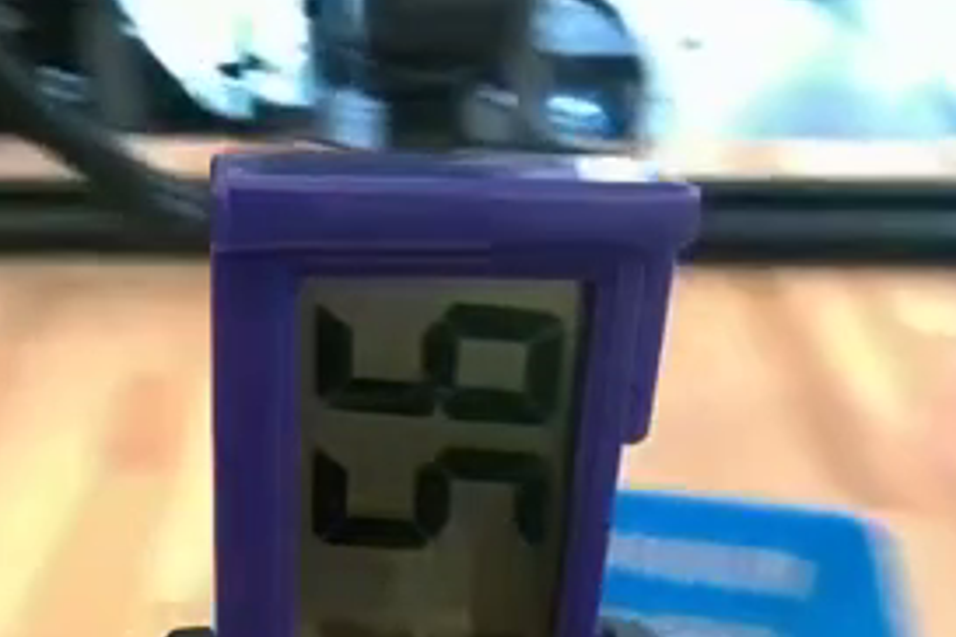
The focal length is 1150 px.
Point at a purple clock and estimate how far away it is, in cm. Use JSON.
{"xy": [442, 288], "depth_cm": 8.4}
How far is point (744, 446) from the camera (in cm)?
44.3
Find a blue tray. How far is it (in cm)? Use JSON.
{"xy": [754, 579], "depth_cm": 32.6}
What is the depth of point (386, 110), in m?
0.536
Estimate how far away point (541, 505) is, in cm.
8.9
